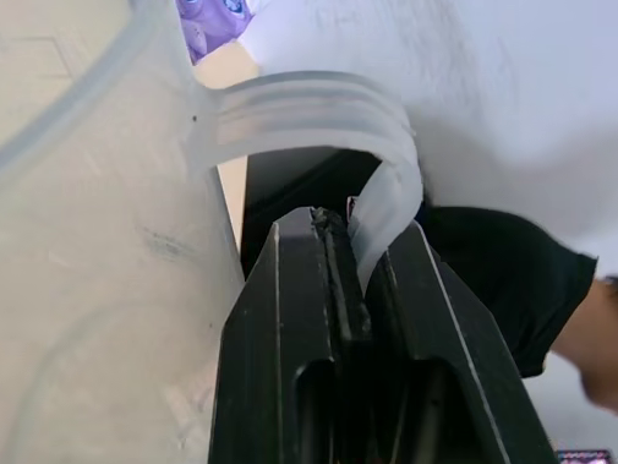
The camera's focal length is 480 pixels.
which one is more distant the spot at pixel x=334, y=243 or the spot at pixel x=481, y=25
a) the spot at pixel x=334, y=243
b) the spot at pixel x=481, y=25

b

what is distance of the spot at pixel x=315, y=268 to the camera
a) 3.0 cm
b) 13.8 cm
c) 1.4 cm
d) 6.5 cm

d

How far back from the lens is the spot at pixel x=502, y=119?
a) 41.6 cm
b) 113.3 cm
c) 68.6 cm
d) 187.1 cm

c

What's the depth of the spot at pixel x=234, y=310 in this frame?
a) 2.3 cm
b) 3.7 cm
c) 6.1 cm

c

